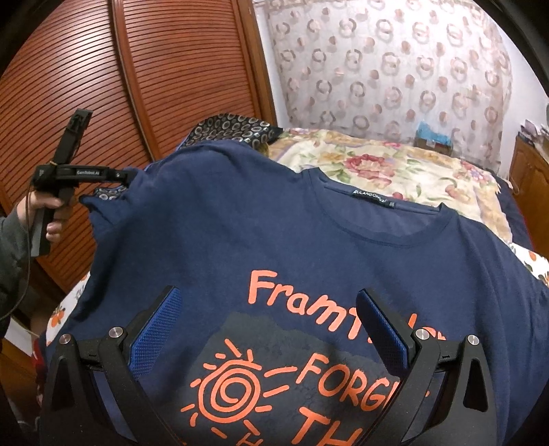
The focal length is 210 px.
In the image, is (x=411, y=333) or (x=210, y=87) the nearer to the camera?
(x=411, y=333)

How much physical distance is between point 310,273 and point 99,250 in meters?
0.230

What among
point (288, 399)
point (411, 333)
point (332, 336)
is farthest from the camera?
point (332, 336)

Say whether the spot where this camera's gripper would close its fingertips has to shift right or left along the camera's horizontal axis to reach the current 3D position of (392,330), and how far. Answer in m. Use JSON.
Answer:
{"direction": "right", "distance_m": 0.050}

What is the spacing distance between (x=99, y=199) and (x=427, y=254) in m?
0.388

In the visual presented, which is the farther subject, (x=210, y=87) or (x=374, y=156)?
(x=374, y=156)

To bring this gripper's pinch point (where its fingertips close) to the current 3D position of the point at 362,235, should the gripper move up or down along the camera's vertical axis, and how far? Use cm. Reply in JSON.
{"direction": "up", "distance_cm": 2.9}

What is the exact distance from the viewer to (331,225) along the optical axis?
9.13 inches

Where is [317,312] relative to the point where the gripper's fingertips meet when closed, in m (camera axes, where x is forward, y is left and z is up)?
(0.030, -0.039, -0.032)

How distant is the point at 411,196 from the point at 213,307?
0.809 meters

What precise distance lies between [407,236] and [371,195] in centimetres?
7.7

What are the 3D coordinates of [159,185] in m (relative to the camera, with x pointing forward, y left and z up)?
(0.233, 0.134, 0.052)

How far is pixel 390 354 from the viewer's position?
0.213 feet

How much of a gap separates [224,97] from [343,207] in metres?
0.969

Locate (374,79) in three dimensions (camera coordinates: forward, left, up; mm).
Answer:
(1305, -905, 1259)

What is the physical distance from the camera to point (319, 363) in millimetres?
126

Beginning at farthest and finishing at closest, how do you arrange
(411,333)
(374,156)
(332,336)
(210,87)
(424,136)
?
(424,136) > (374,156) > (210,87) > (332,336) > (411,333)

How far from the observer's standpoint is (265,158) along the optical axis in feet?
0.959

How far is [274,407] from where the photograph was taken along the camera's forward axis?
0.105 m

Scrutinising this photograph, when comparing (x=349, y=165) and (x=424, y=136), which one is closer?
(x=349, y=165)

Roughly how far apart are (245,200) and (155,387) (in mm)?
231

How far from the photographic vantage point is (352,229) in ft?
0.721

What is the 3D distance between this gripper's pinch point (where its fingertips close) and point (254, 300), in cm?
5.8

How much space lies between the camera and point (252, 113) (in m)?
1.115

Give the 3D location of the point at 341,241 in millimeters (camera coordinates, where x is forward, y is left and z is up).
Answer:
(211, -77, -14)

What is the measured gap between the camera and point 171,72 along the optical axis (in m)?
0.642

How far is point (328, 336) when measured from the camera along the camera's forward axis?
0.141 m
